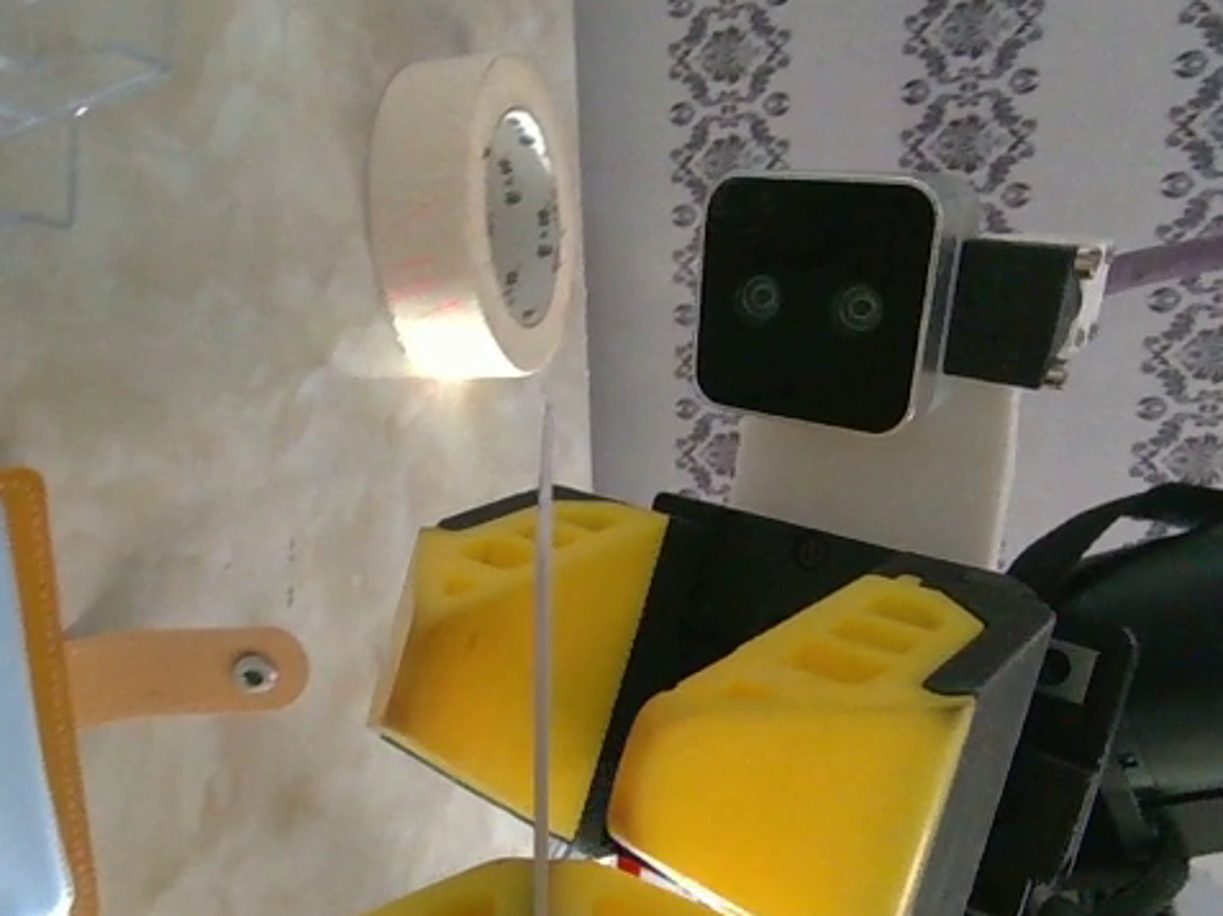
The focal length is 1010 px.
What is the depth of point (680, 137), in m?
0.606
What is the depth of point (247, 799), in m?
0.289
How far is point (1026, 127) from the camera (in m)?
0.546
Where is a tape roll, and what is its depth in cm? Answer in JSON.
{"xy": [478, 214], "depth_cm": 33.9}
